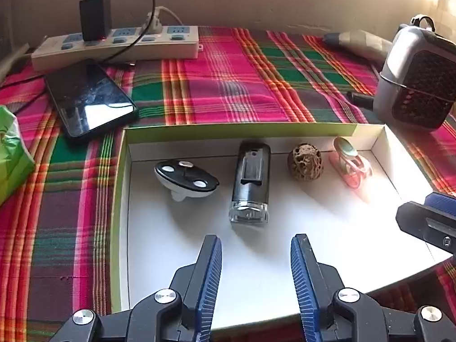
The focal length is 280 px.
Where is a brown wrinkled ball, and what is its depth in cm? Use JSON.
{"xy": [305, 159], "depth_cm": 21.5}
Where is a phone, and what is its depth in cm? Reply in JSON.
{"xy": [91, 105], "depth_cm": 24.1}
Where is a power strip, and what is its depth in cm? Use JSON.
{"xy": [116, 48], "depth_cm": 31.1}
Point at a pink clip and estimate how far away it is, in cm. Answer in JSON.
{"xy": [350, 163], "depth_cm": 22.8}
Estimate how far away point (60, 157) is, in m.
0.202
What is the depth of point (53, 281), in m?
0.136
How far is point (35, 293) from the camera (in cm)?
12.6
